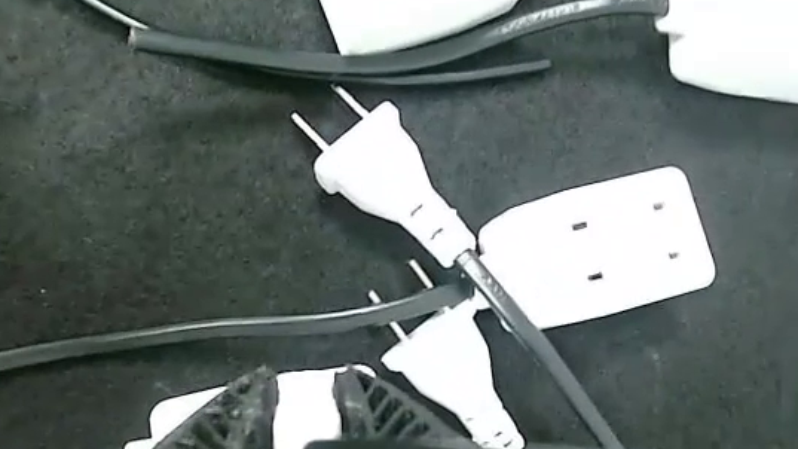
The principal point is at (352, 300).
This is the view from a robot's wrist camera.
Locate the white outlet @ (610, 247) in 3D relative to the camera. Output x, y, z in m, where the axes are x right, y down, z forward.
Answer: 0.059, -0.013, 0.155
